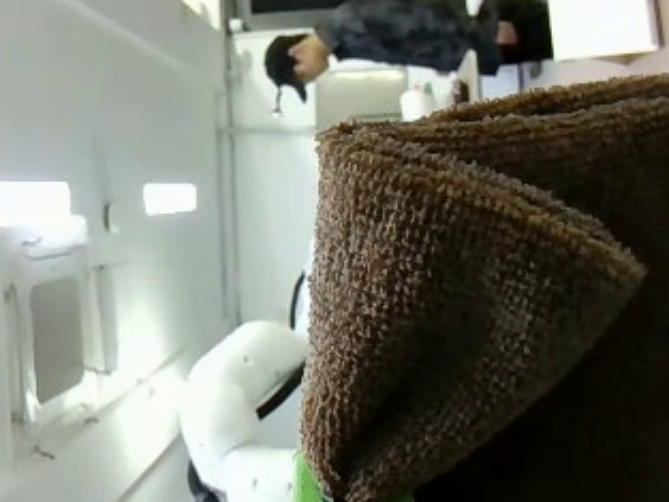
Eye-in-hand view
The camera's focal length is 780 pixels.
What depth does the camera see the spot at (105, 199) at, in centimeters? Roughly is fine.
The camera is separated from the spot at (105, 199) by 381cm.

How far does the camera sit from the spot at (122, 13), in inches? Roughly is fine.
In camera coordinates, the spot at (122, 13) has a depth of 162in.

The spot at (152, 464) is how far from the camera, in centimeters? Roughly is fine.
From where the picture was taken, the spot at (152, 464) is about 416cm away.

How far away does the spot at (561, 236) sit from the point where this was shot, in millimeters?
Measured from the camera, the spot at (561, 236) is 114mm away.

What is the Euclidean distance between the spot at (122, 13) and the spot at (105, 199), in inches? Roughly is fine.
Between the spot at (122, 13) and the spot at (105, 199), the distance is 44in.

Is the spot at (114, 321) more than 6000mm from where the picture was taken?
no

